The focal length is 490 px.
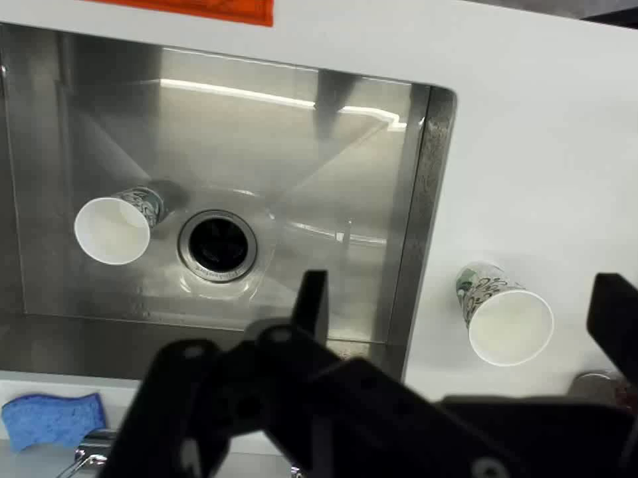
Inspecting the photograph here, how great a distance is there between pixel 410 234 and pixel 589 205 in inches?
9.35

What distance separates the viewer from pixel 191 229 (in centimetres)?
74.3

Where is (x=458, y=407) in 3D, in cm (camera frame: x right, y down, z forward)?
(2.8, 3.4, 9.5)

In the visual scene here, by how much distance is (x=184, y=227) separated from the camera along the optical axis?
74.2 centimetres

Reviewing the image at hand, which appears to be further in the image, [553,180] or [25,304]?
[25,304]

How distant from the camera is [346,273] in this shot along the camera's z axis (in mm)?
763

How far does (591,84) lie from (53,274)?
77.0 cm

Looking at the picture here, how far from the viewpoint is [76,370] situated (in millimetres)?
679

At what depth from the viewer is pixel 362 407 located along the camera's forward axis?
0.085m

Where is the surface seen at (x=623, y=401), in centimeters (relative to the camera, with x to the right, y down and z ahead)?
(40.9, 22.0, 62.2)

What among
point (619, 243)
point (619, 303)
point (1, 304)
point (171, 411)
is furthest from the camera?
point (1, 304)

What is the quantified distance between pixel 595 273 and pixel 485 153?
0.717 feet

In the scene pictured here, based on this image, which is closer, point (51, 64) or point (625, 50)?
point (625, 50)

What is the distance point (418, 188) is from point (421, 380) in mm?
262

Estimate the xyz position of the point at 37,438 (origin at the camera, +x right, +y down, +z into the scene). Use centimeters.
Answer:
(-34.3, 24.6, 63.4)

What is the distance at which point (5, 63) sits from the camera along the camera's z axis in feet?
2.201

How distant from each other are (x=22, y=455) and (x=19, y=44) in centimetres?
51.7

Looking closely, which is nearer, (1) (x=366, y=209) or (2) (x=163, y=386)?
(2) (x=163, y=386)

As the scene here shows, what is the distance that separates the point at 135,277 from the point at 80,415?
0.700 feet

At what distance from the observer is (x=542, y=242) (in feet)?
1.864

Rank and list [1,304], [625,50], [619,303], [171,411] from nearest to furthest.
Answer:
[171,411] → [619,303] → [625,50] → [1,304]

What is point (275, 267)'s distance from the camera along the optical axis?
0.762 meters

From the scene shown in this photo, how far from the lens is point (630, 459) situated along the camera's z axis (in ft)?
0.223
